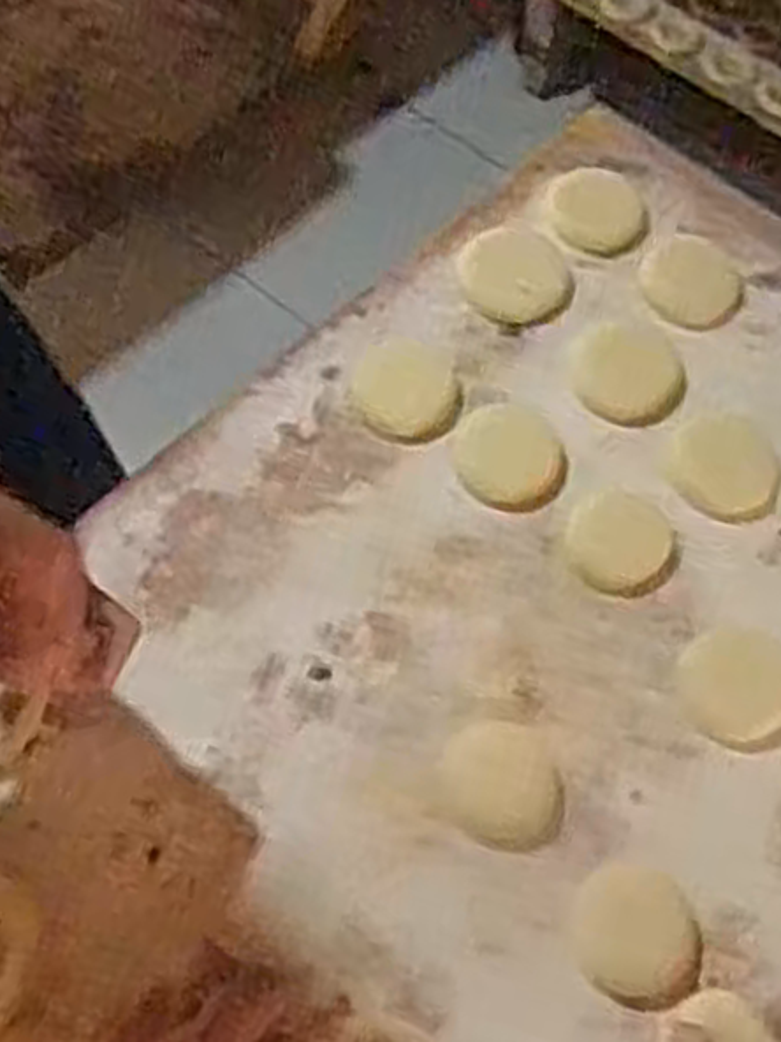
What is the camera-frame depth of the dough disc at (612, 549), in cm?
66.1
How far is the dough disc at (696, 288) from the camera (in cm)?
73.4
